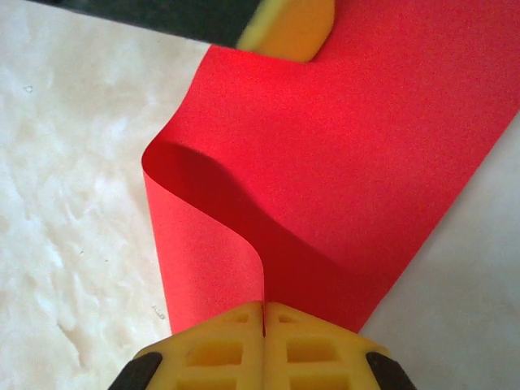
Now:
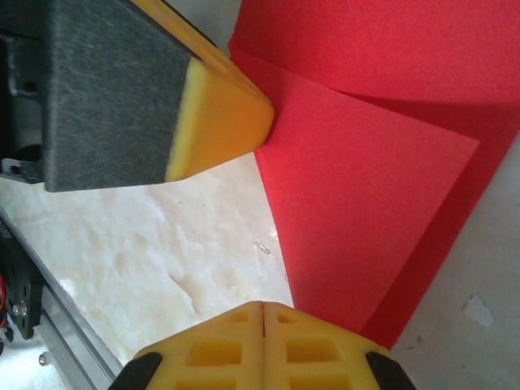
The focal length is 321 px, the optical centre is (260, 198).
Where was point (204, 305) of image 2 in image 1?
[91, 360]
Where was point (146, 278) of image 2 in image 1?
[30, 323]
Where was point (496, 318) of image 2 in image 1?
out of view
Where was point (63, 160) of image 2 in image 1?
out of view
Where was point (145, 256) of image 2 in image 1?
[33, 299]
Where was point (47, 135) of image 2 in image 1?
out of view
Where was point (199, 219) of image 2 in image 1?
[99, 273]
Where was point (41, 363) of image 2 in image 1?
out of view
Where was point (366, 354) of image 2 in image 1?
on the gripper
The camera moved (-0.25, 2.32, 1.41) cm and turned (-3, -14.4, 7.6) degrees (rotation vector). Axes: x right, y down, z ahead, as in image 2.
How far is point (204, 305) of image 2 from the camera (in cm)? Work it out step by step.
In image 1: (91, 360)
Lens distortion: small
With the camera's turn undone = (91, 360) rotated by (3, 14.4, -7.6) degrees = (205, 341)
Shift in y = 341 - 305 = 36 px
Pixels from centre = 341 - 198 = 143 px
Depth = (focal length * move down - pixels from centre * move ahead) / shift = (321 * 2.32 - 143 * 1.41) / 36 = (744.72 - 201.63) / 36 = 543.09 / 36 = 15.1 cm
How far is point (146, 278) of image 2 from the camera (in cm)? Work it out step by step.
In image 1: (30, 323)
Lens distortion: small
With the camera's turn undone = (30, 323) rotated by (3, 14.4, -7.6) degrees = (152, 310)
Shift in y = 310 - 278 = 32 px
Pixels from centre = 310 - 198 = 112 px
Depth = (focal length * move down - pixels from centre * move ahead) / shift = (321 * 2.32 - 112 * 1.41) / 32 = (744.72 - 157.92) / 32 = 586.8 / 32 = 18.3 cm
